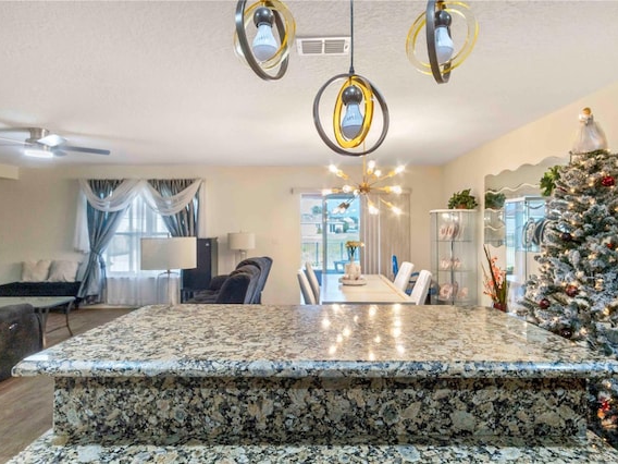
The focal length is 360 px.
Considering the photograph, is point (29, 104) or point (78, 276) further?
point (78, 276)

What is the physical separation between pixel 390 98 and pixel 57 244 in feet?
20.2

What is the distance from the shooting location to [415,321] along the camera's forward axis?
3.68ft

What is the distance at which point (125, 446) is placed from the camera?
790mm

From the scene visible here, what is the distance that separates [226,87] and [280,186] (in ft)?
11.4

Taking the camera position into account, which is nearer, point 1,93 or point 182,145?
point 1,93

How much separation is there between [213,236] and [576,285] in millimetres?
5344

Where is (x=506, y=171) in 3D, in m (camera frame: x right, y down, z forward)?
(2.23, -0.68, 4.03)

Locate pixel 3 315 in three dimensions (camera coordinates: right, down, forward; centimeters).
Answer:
(-275, 75, 333)

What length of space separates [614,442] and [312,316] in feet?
4.92

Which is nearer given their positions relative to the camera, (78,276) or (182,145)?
(182,145)

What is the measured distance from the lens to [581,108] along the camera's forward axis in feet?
9.31

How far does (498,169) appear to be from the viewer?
4157 mm

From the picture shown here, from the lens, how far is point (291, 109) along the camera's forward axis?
312 centimetres

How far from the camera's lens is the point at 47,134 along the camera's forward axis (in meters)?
3.84

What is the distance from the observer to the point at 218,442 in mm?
796

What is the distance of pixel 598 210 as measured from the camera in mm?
1694

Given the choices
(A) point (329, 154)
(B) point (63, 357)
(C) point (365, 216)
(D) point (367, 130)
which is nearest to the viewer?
(B) point (63, 357)

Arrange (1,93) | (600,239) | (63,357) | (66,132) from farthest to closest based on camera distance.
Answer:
(66,132)
(1,93)
(600,239)
(63,357)

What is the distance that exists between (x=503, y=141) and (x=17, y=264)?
7.67m

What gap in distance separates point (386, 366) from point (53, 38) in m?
2.42

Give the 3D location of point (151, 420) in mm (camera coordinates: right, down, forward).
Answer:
(-355, 427, 826)

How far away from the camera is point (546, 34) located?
6.24ft
